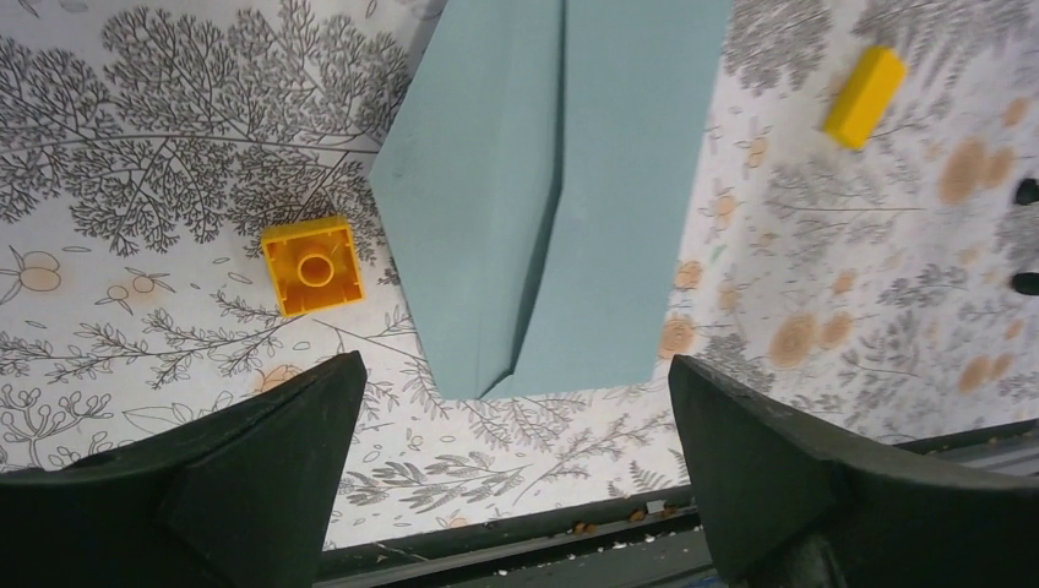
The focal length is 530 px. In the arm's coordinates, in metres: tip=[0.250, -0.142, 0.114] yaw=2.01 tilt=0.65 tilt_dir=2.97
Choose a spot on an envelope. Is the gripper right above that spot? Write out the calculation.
Envelope: pixel (536, 168)
Going straight down, the gripper lands at: (427, 268)
Offset right in the image ≈ 0.054 m
Offset up in the image ≈ 0.042 m
Image right, in the arm's axes = (cos(yaw), sin(yaw)) = (cos(2.01), sin(2.01)) = (-0.425, 0.905)
Image up, in the arm's axes = (-sin(yaw), cos(yaw)) = (-0.905, -0.425)
Move = offset right · image right + offset up · image up = 0.054 · (-0.425, 0.905) + 0.042 · (-0.905, -0.425) = (-0.061, 0.031) m
Target = tip + move = (0.250, -0.142) + (-0.061, 0.031) = (0.189, -0.111) m
Length of the move = √((-0.061)² + 0.031²) = 0.068 m
Lined up (within 0.02 m)? 0.068 ≥ 0.02, so no
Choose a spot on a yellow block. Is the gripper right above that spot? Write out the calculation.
Yellow block: pixel (877, 74)
Going straight down, the gripper lands at: (427, 268)
Offset right in the image ≈ 0.253 m
Offset up in the image ≈ 0.088 m
Image right, in the arm's axes = (cos(yaw), sin(yaw)) = (cos(2.01), sin(2.01)) = (-0.425, 0.905)
Image up, in the arm's axes = (-sin(yaw), cos(yaw)) = (-0.905, -0.425)
Move = offset right · image right + offset up · image up = 0.253 · (-0.425, 0.905) + 0.088 · (-0.905, -0.425) = (-0.187, 0.192) m
Target = tip + move = (0.250, -0.142) + (-0.187, 0.192) = (0.063, 0.050) m
Length of the move = √((-0.187)² + 0.192²) = 0.268 m
Lined up (within 0.02 m)? 0.268 ≥ 0.02, so no
